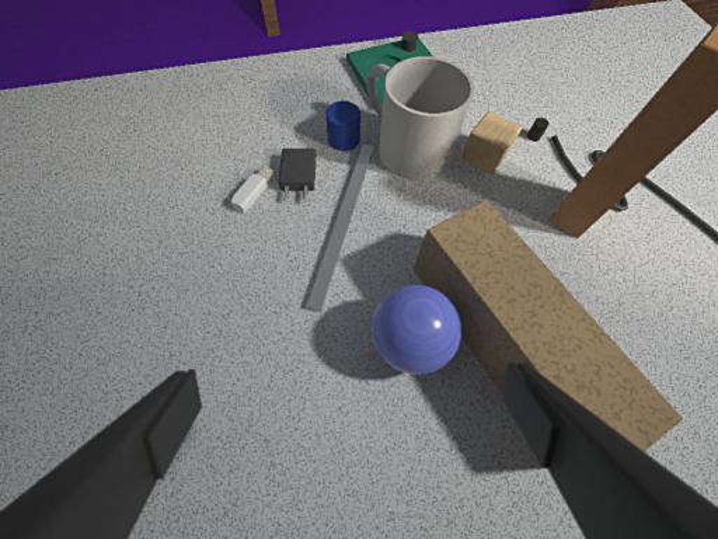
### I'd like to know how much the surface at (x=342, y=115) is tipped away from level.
1°

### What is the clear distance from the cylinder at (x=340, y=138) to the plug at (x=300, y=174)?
2.2cm

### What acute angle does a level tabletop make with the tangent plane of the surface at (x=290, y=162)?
0°

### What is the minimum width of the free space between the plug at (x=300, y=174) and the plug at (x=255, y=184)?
0.8cm

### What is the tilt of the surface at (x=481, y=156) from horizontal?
90°

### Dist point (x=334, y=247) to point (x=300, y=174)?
8.7cm

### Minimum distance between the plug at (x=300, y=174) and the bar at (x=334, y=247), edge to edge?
3.3cm

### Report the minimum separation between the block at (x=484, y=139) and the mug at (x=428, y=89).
1.0cm

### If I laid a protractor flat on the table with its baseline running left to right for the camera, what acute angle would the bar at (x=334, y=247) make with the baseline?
75°

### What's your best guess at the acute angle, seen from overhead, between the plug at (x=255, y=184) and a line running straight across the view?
63°

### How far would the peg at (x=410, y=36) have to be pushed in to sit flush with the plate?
1.3cm

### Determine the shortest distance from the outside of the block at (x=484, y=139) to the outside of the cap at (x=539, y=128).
3.6cm

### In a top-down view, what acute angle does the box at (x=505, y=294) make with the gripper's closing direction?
61°

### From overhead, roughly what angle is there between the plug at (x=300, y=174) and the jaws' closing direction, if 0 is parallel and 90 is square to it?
89°

